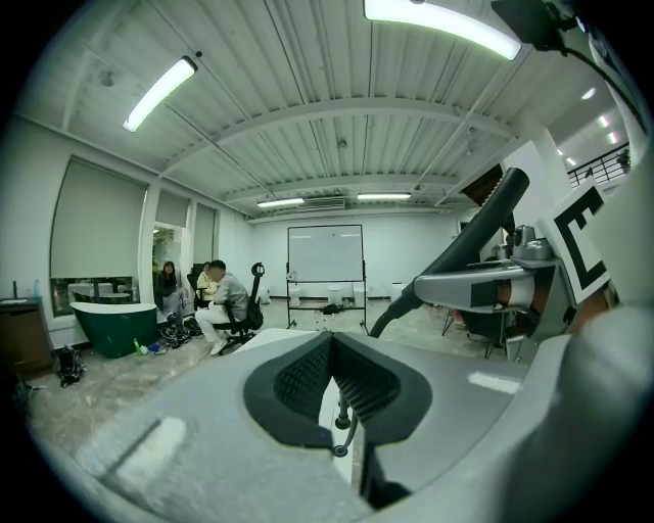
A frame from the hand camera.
Which is closer: the surface at 242,161, the surface at 311,169? It's the surface at 242,161.
How much is the distance from the surface at 311,169 to the surface at 318,281 (feet)? Somewhere around 6.5 ft.
Check whether the surface at 398,292 lies at a greater depth than the surface at 318,281. Yes
Depth estimate for the surface at 264,299, please. I need it in feet. Somewhere near 12.5 ft.
Need depth of the surface at 235,214 from the camera. I need it in feet. Its depth is about 12.4 ft.
